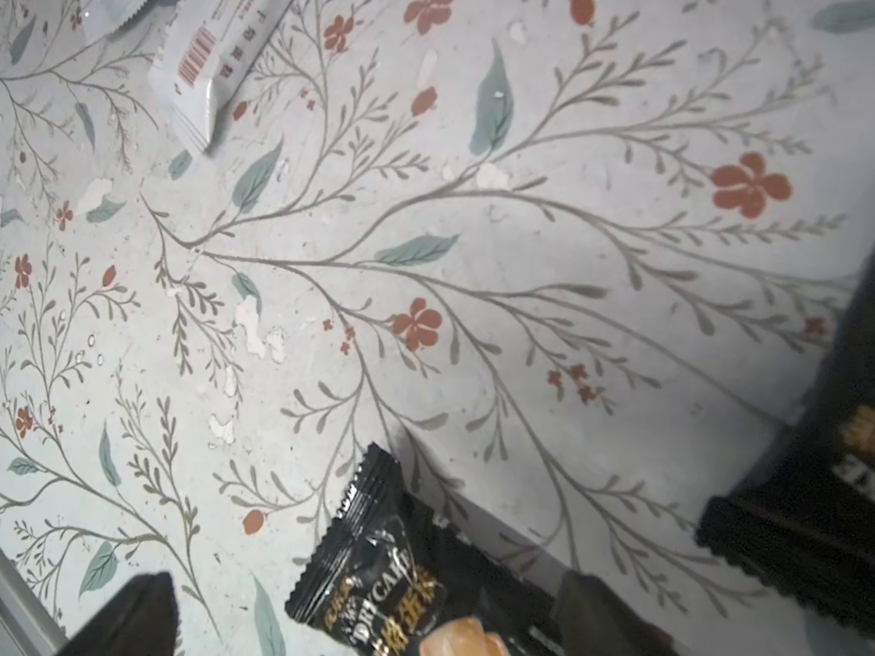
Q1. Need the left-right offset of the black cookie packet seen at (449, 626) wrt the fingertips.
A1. 2.1cm to the right.

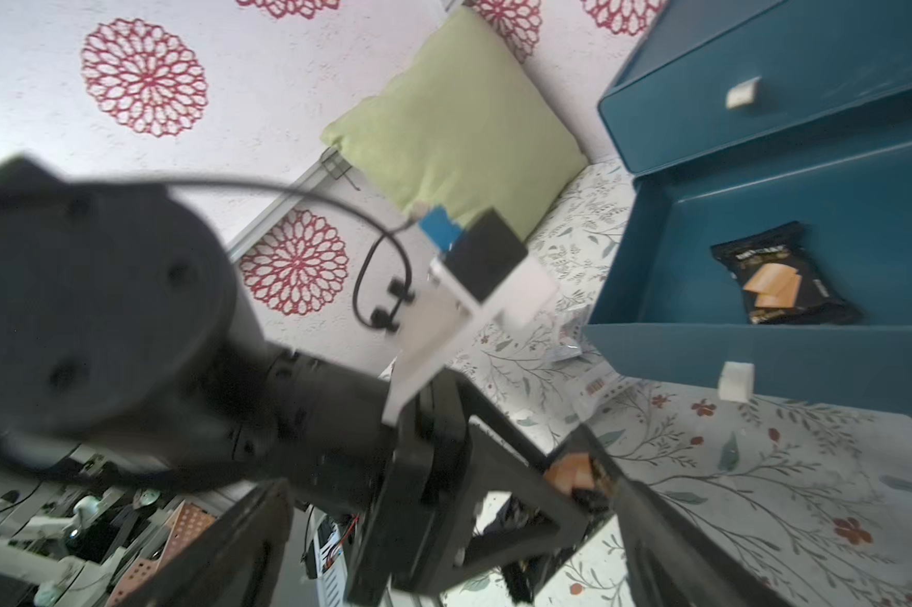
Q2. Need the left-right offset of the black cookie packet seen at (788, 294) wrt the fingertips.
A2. 22.0cm to the right.

